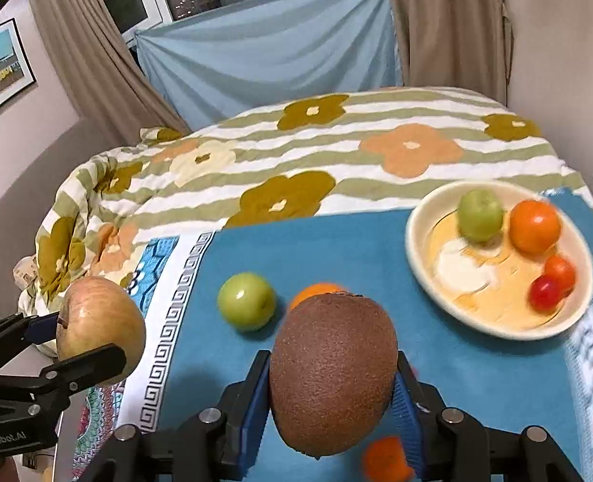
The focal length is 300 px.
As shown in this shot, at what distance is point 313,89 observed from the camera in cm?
140.7

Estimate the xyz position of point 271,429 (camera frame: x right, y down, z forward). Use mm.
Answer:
(-24, 150, 202)

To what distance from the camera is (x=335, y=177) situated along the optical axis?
0.73 m

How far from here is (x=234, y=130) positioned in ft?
3.73

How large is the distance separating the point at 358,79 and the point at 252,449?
5.266ft

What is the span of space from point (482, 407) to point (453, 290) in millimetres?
109

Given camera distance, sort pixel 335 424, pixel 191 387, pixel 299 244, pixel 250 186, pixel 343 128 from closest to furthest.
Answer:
pixel 335 424
pixel 191 387
pixel 299 244
pixel 250 186
pixel 343 128

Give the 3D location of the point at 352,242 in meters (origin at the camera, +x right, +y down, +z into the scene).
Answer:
(0.062, 0.001, 0.320)

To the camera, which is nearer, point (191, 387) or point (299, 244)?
point (191, 387)

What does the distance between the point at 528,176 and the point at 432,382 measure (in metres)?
0.66

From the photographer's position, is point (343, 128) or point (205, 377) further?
point (343, 128)

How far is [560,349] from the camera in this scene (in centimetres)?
16.5

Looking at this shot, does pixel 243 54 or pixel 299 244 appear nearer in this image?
pixel 299 244

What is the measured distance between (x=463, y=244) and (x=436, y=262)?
0.04m

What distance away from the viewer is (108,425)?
0.23 metres

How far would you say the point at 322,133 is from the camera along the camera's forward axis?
923 mm

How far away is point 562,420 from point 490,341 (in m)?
0.10

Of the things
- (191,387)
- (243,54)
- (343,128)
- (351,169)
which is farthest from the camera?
(243,54)

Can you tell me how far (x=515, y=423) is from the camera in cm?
14.3

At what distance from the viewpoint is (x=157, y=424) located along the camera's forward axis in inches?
8.88

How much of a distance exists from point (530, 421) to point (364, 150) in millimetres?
759

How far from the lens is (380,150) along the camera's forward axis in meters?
0.77

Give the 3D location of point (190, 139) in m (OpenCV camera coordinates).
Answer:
(-0.478, -0.463, 1.203)
